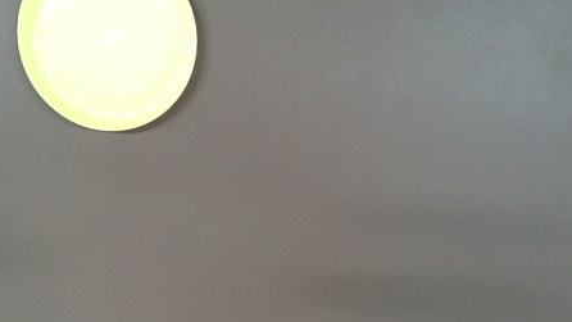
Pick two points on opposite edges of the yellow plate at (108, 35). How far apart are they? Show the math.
Real size ≈ 18.5 cm
Opposite edges: (18, 35), (196, 35)
Size in the image = 196 − 18 = 178 px
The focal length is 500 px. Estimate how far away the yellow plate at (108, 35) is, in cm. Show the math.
Depth = focal length × real size ÷ size in the image = 500 × 18.5 ÷ 178 = 52.0 cm
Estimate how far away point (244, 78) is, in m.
0.530
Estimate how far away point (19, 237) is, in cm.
58.1
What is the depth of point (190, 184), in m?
0.560
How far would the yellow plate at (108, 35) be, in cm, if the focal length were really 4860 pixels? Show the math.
Depth = focal length × real size ÷ size in the image = 4860 × 18.5 ÷ 178 = 505.1 cm
